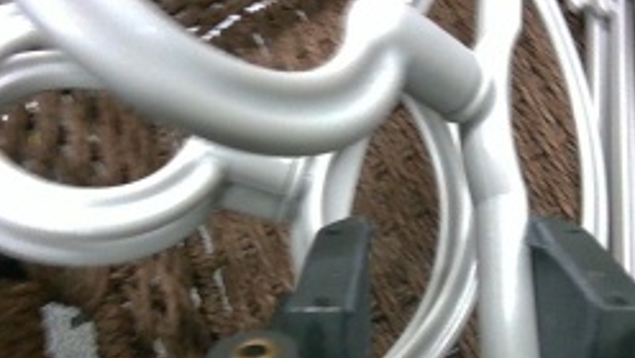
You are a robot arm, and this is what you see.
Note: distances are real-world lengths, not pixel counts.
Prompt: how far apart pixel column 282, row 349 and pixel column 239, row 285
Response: 15.2 centimetres

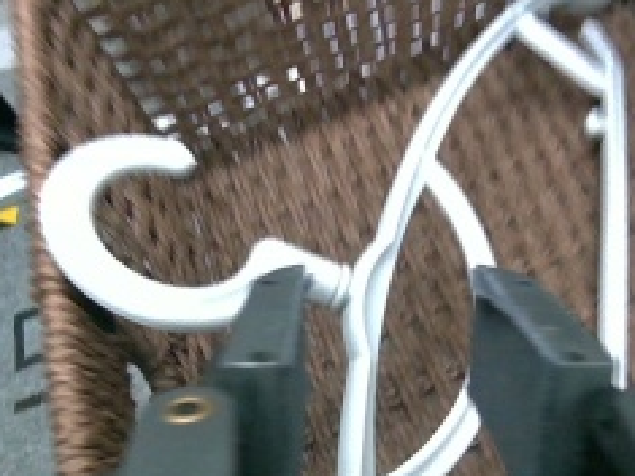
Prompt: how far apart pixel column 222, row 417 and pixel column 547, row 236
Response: 20.2 centimetres

